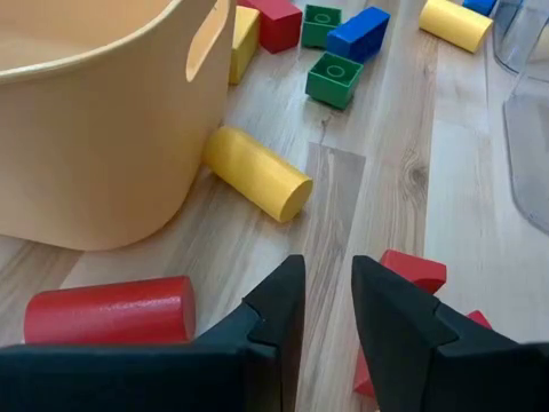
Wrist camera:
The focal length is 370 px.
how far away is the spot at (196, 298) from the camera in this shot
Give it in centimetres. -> Close to 18.4 cm.
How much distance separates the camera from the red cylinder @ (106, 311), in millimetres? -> The depth is 152 mm.
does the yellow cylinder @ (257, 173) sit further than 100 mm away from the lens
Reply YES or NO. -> YES.
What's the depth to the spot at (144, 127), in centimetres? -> Somewhere near 14.1 cm.
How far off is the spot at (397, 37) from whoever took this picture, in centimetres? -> 31.4 cm, roughly.
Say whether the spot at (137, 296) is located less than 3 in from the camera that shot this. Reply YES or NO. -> NO.
